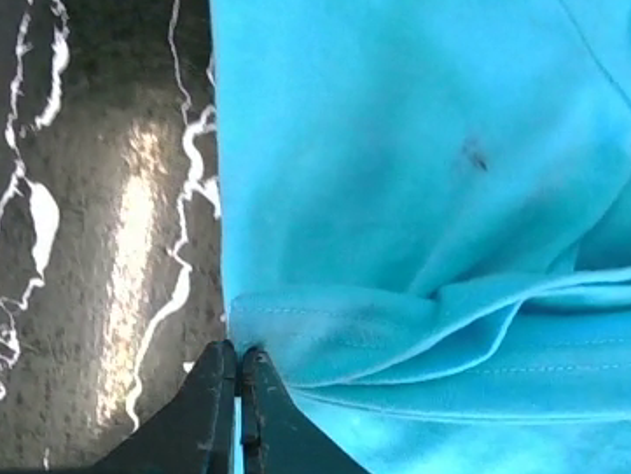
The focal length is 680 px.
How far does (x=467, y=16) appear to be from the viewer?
0.528 ft

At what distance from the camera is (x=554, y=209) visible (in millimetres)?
169

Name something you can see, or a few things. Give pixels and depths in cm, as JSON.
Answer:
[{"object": "t-shirt", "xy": [476, 133], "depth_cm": 16.8}]

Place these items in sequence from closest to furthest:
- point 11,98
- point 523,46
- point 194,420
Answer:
point 194,420 → point 523,46 → point 11,98

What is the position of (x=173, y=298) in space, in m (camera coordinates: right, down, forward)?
(-0.042, 0.018, 0.196)

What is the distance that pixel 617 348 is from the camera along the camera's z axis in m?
0.167

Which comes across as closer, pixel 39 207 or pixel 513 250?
pixel 513 250

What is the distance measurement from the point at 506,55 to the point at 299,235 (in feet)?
0.207

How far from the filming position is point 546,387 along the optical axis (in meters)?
0.164

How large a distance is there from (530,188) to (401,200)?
0.099ft

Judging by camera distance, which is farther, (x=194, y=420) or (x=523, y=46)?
(x=523, y=46)

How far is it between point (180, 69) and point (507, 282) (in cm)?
9.9

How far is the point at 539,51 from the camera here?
0.161 metres

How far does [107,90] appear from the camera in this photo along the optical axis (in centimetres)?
18.2

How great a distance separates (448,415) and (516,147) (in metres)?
0.066

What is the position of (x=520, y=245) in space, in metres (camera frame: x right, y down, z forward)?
(0.049, 0.002, 0.170)

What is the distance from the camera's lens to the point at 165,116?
18.3 centimetres

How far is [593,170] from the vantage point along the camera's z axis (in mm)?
167
